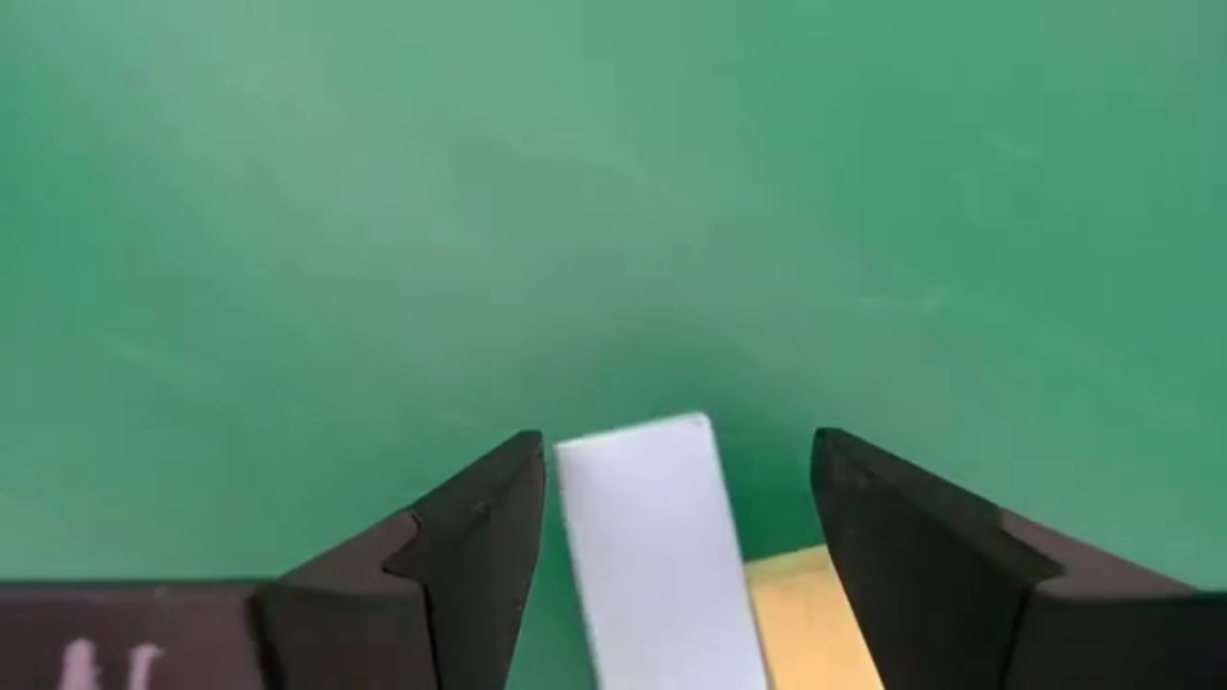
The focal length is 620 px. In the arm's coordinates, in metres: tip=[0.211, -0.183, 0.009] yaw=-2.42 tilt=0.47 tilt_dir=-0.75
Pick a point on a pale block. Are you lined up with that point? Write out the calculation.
Pale block: pixel (643, 537)
Spot straight below the gripper: (676, 453)
Error right in the picture ≈ -0.005 m
Error up in the picture ≈ -0.015 m
Picture right, in the arm's axes = (cos(yaw), sin(yaw)) = (cos(-2.42), sin(-2.42)) = (-0.751, -0.661)
Picture up, in the arm's axes = (-sin(yaw), cos(yaw)) = (0.661, -0.751)
Move = error right × picture right + error up × picture up = -0.005 × (-0.751, -0.661) + (-0.015) × (0.661, -0.751) = (-0.006, 0.015) m
New position = tip + move = (0.211, -0.183) + (-0.006, 0.015) = (0.205, -0.168) m
Distance to move = √((-0.006)² + 0.015²) = 0.016 m
Lined up (within 0.02 m)? 0.016 < 0.02, so yes
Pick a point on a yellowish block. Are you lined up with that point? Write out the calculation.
Yellowish block: pixel (815, 614)
Spot straight below the gripper: (676, 453)
Error right in the picture ≈ 0.025 m
Error up in the picture ≈ -0.027 m
Picture right, in the arm's axes = (cos(yaw), sin(yaw)) = (cos(-2.42), sin(-2.42)) = (-0.751, -0.661)
Picture up, in the arm's axes = (-sin(yaw), cos(yaw)) = (0.661, -0.751)
Move = error right × picture right + error up × picture up = 0.025 × (-0.751, -0.661) + (-0.027) × (0.661, -0.751) = (-0.037, 0.004) m
New position = tip + move = (0.211, -0.183) + (-0.037, 0.004) = (0.174, -0.179) m
Distance to move = √((-0.037)² + 0.004²) = 0.037 m
Lined up (within 0.02 m)? 0.037 ≥ 0.02, so no
